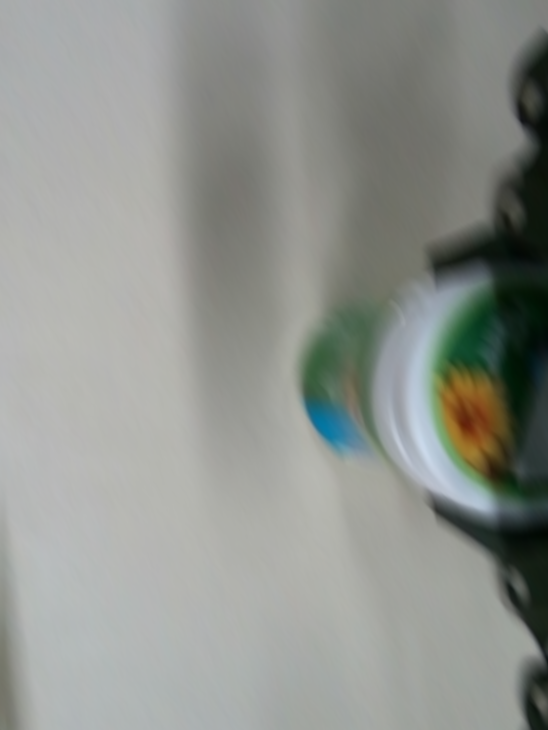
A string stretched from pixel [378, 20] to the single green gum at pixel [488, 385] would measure 14.8 cm.
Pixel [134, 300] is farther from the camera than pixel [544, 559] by 8.8 cm.
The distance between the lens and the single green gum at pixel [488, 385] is 12.2 cm.
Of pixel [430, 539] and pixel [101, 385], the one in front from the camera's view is pixel [101, 385].
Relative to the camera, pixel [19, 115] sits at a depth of 17.8 cm.
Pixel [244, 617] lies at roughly 20.3 cm from the camera.
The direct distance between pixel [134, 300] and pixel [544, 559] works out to 13.6 cm.
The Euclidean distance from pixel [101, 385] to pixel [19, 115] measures 8.8 cm.
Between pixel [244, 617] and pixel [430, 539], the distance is 7.1 cm.
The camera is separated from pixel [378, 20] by 20.4 cm.
